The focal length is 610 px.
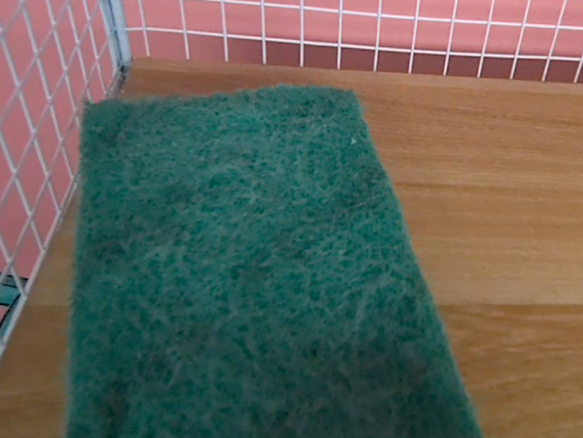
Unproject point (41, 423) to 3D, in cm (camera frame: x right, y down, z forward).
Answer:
(-4.4, 3.4, 13.3)

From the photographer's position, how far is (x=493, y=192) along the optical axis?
0.566ft

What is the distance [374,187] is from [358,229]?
0.013 meters

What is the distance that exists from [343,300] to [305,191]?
0.029m

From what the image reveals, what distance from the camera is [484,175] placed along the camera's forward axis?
17.8 centimetres

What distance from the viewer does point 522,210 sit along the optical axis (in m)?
0.168

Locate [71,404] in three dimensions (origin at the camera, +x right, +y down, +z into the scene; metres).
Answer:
(-0.033, 0.027, 0.113)

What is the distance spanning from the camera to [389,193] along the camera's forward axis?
0.475 feet

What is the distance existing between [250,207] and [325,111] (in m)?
0.037

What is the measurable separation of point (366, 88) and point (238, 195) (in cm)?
8.2

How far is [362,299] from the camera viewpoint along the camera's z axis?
12.6 cm

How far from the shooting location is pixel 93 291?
0.126 metres

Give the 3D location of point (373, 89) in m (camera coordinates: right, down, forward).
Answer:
(0.029, -0.042, 0.205)

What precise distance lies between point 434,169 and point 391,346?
74 millimetres

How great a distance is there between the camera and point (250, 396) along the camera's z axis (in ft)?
0.375

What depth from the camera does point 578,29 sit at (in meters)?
0.328

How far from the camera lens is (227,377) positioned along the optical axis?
0.116 metres
